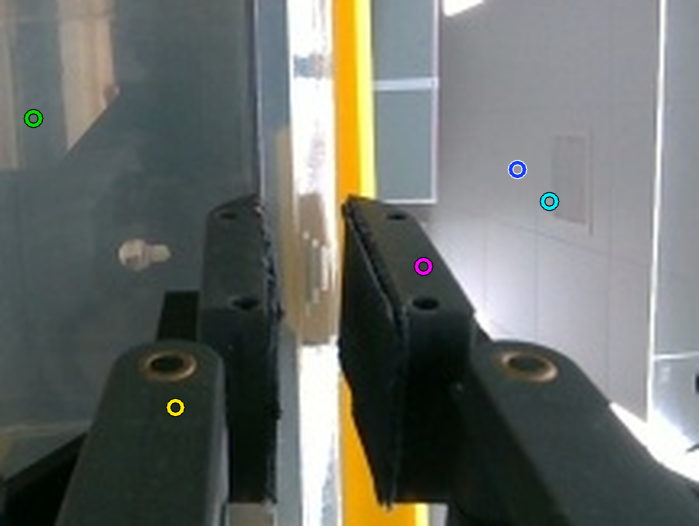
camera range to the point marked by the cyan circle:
253 cm
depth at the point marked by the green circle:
9 cm
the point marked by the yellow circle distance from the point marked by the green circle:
5 cm
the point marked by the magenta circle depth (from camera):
9 cm
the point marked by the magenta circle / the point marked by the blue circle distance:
264 cm
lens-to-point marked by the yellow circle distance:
6 cm
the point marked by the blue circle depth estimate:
263 cm
